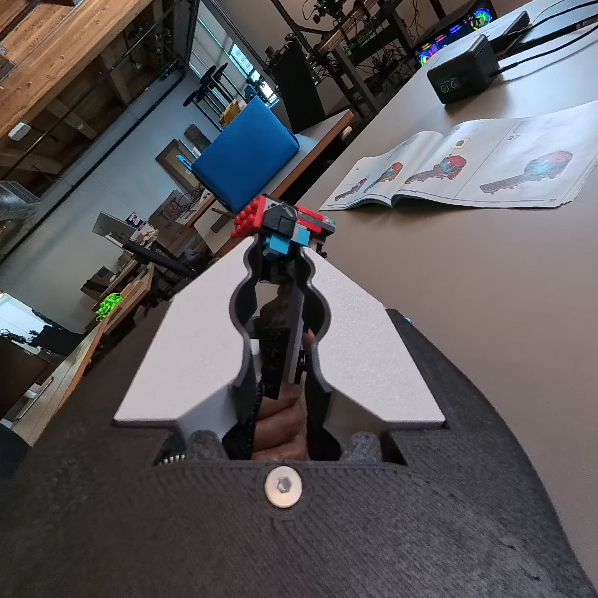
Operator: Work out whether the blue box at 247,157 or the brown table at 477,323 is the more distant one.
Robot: blue box
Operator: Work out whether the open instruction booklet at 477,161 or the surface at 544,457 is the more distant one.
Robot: open instruction booklet at 477,161
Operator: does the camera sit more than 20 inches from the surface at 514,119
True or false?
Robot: false
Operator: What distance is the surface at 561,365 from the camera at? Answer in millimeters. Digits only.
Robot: 184
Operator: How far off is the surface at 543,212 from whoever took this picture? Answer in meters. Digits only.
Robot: 0.250
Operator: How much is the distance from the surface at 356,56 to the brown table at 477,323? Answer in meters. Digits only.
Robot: 3.300
